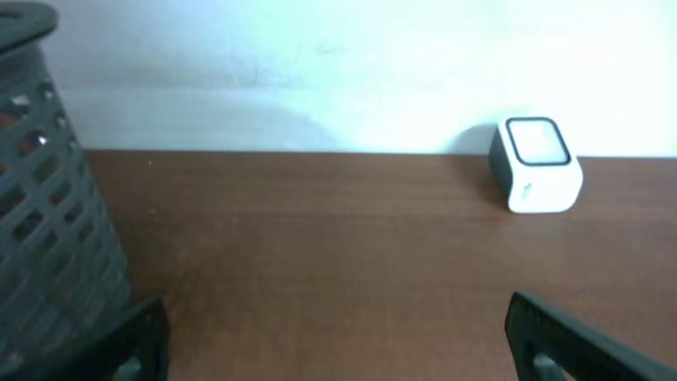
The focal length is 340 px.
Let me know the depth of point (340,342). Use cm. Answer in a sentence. In camera coordinates, point (340,342) has a depth of 34.0 centimetres.
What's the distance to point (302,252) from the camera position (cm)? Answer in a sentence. The distance between the lens and point (302,252) is 42.8 centimetres.
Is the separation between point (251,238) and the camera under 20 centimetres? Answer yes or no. no
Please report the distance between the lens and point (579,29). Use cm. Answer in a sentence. The camera is separated from point (579,29) by 44.2 centimetres.
